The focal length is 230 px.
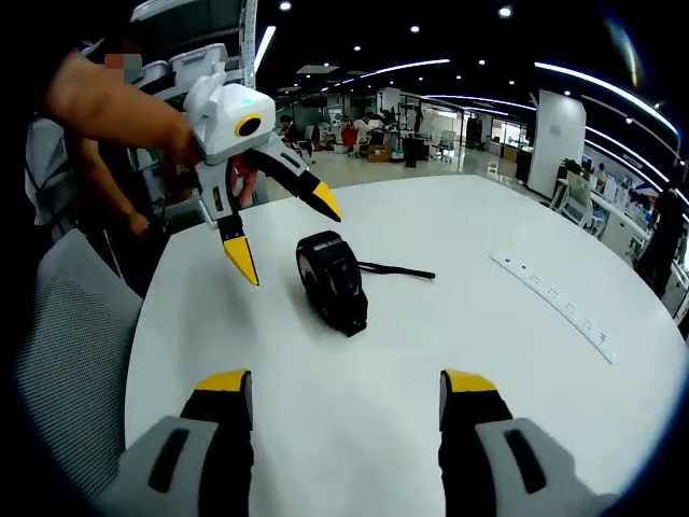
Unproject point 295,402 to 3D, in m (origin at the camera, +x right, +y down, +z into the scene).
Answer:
(-0.046, 0.119, 0.170)

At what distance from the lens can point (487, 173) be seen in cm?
395.9

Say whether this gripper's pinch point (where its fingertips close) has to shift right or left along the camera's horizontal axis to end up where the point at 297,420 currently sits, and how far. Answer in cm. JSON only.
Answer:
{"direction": "left", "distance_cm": 4.6}

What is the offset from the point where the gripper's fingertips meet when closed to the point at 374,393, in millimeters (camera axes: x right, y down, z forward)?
(19, 50, 51)

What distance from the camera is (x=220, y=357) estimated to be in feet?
0.664

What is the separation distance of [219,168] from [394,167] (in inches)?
171.57

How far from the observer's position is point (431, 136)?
180.74 inches

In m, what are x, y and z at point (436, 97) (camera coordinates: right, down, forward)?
(2.440, -4.667, 4.681)

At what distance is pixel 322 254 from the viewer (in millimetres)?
211

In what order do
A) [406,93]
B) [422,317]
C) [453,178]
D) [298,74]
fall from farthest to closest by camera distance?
[406,93] → [298,74] → [453,178] → [422,317]

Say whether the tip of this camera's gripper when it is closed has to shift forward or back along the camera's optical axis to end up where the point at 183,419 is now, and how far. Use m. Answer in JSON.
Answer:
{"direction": "back", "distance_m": 0.078}

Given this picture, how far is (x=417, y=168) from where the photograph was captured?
3.969m

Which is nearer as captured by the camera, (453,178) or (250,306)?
(250,306)

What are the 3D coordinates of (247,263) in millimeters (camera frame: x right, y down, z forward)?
(-93, -3, 194)

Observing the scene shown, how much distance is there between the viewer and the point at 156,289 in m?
0.288

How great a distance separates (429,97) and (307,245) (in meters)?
6.855

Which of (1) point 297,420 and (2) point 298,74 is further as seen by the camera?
(2) point 298,74

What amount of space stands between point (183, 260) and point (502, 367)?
52.3cm

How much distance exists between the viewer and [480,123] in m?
4.560

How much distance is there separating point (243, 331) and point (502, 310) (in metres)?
0.320

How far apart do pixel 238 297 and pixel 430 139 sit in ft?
17.314

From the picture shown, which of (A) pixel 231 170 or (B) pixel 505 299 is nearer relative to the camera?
(A) pixel 231 170

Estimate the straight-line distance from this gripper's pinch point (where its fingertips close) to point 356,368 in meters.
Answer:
0.080

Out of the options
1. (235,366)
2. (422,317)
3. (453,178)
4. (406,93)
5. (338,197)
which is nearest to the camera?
(235,366)

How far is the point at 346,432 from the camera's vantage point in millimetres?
148

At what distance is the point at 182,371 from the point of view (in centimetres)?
18.0

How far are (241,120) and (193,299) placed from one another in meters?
0.250
